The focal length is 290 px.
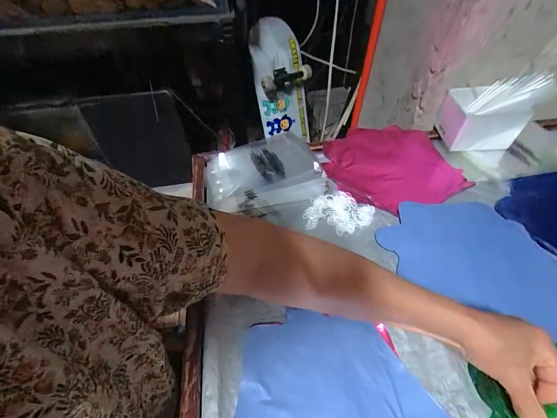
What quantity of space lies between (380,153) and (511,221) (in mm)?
242

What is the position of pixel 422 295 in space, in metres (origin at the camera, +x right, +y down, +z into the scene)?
(0.146, 0.088, 0.296)

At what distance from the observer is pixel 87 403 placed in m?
0.199

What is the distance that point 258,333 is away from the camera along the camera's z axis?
365mm

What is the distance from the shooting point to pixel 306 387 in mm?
330

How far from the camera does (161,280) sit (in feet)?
0.753

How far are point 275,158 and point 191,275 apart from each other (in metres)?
0.344

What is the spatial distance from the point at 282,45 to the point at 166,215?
0.937 meters

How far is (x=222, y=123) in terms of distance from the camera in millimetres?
1158

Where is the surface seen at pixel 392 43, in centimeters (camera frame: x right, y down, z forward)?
(28.5, -41.2, 72.7)

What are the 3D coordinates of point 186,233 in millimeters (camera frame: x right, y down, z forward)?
(-75, 19, 237)

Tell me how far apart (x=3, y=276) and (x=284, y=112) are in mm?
1112

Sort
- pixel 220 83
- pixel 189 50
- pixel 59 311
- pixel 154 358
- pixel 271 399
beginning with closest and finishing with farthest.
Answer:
pixel 59 311 → pixel 154 358 → pixel 271 399 → pixel 189 50 → pixel 220 83

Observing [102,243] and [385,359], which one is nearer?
[102,243]

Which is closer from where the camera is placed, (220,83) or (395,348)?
(395,348)

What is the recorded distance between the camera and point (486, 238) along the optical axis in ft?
1.505

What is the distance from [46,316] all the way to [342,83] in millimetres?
1788

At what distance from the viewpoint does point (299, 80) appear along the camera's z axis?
1107 millimetres

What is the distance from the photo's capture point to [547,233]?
1.522ft

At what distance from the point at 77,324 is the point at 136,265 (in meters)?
0.054

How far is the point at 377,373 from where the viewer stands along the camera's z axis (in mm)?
338

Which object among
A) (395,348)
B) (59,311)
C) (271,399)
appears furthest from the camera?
(395,348)

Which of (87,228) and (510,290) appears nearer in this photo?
(87,228)
